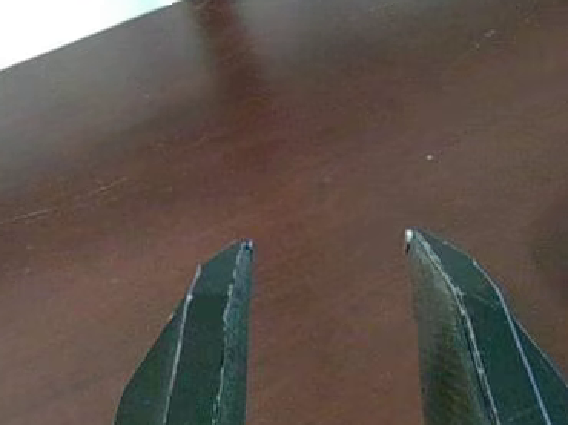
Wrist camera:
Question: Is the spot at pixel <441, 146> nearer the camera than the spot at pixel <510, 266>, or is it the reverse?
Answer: The spot at pixel <510, 266>.

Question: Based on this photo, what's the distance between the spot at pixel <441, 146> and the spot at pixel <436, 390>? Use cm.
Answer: They're about 24.7 cm apart.

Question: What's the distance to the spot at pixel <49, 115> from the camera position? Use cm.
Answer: I'd estimate 44.6 cm.

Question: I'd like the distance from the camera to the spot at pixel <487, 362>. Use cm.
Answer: I'd estimate 7.7 cm.

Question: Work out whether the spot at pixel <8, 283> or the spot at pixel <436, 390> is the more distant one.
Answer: The spot at pixel <8, 283> is further.

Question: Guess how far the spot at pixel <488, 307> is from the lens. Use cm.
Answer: Depth: 8.4 cm.

